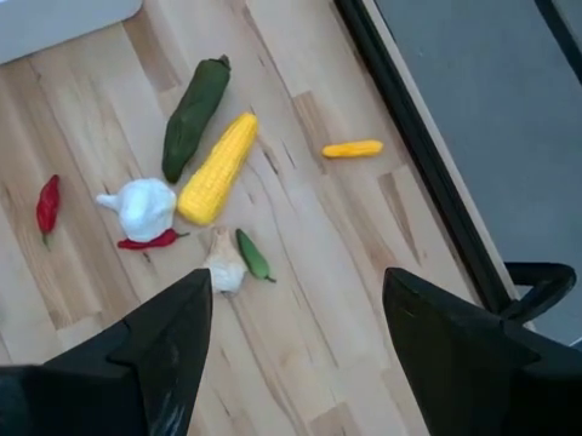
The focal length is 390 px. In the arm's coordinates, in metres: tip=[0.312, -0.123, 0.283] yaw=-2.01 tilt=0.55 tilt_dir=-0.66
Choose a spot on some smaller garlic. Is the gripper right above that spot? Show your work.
Smaller garlic: pixel (224, 273)
Going straight down, the gripper lands at: (236, 291)
Error right in the image: about -0.011 m
Error up in the image: about 0.016 m
Image right, in the arm's axes = (cos(yaw), sin(yaw)) = (cos(-2.01), sin(-2.01)) = (-0.425, -0.905)
Image up, in the arm's axes = (-sin(yaw), cos(yaw)) = (0.905, -0.425)
Move = error right * image right + error up * image up = -0.011 * (-0.425, -0.905) + 0.016 * (0.905, -0.425) = (0.019, 0.003) m
Goal = tip + move = (0.312, -0.123) + (0.019, 0.003) = (0.331, -0.120) m
Length of the move = sqrt(0.019^2 + 0.003^2) = 0.019 m
Lined up (within 0.02 m)? 0.019 < 0.02, so yes
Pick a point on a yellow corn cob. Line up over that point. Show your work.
Yellow corn cob: pixel (217, 170)
Going straight down, the gripper lands at: (236, 291)
Error right in the image: about -0.020 m
Error up in the image: about 0.111 m
Image right, in the arm's axes = (cos(yaw), sin(yaw)) = (cos(-2.01), sin(-2.01)) = (-0.425, -0.905)
Image up, in the arm's axes = (-sin(yaw), cos(yaw)) = (0.905, -0.425)
Move = error right * image right + error up * image up = -0.020 * (-0.425, -0.905) + 0.111 * (0.905, -0.425) = (0.109, -0.029) m
Goal = tip + move = (0.312, -0.123) + (0.109, -0.029) = (0.421, -0.152) m
Length of the move = sqrt(0.109^2 + (-0.029)^2) = 0.113 m
Lined up already (within 0.02 m)? 0.113 >= 0.02, so no
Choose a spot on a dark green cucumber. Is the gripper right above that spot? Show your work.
Dark green cucumber: pixel (193, 115)
Going straight down, the gripper lands at: (236, 291)
Error right in the image: about -0.044 m
Error up in the image: about 0.165 m
Image right, in the arm's axes = (cos(yaw), sin(yaw)) = (cos(-2.01), sin(-2.01)) = (-0.425, -0.905)
Image up, in the arm's axes = (-sin(yaw), cos(yaw)) = (0.905, -0.425)
Move = error right * image right + error up * image up = -0.044 * (-0.425, -0.905) + 0.165 * (0.905, -0.425) = (0.168, -0.030) m
Goal = tip + move = (0.312, -0.123) + (0.168, -0.030) = (0.480, -0.153) m
Length of the move = sqrt(0.168^2 + (-0.030)^2) = 0.171 m
Lined up (within 0.02 m)? 0.171 >= 0.02, so no
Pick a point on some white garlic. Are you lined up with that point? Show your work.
White garlic: pixel (147, 208)
Going straight down, the gripper lands at: (236, 291)
Error right in the image: about -0.079 m
Error up in the image: about 0.069 m
Image right, in the arm's axes = (cos(yaw), sin(yaw)) = (cos(-2.01), sin(-2.01)) = (-0.425, -0.905)
Image up, in the arm's axes = (-sin(yaw), cos(yaw)) = (0.905, -0.425)
Move = error right * image right + error up * image up = -0.079 * (-0.425, -0.905) + 0.069 * (0.905, -0.425) = (0.096, 0.042) m
Goal = tip + move = (0.312, -0.123) + (0.096, 0.042) = (0.408, -0.081) m
Length of the move = sqrt(0.096^2 + 0.042^2) = 0.105 m
Lined up (within 0.02 m)? 0.105 >= 0.02, so no
